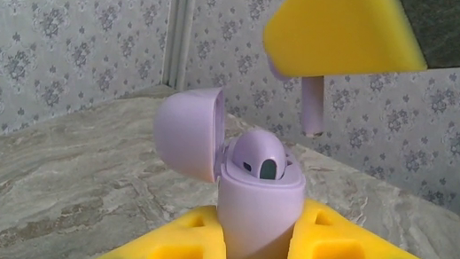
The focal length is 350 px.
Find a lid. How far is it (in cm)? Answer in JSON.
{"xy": [189, 119], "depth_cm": 7.7}
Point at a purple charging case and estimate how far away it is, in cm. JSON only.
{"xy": [256, 171], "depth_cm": 7.7}
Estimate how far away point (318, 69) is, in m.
0.09
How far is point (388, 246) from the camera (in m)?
0.07
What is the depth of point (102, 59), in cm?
69.9
